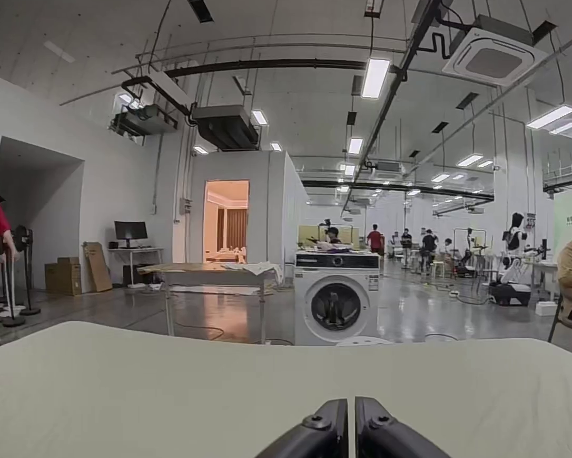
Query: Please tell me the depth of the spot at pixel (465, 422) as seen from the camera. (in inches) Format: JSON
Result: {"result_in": 16.4}
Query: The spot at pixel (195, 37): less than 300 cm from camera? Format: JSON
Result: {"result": false}
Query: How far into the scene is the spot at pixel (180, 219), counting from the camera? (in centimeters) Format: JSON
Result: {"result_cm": 690.2}
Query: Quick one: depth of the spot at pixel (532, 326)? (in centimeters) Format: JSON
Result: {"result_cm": 265.3}
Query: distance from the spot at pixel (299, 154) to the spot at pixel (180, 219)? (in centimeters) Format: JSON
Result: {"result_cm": 443.9}
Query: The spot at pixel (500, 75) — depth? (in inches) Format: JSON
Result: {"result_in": 116.4}
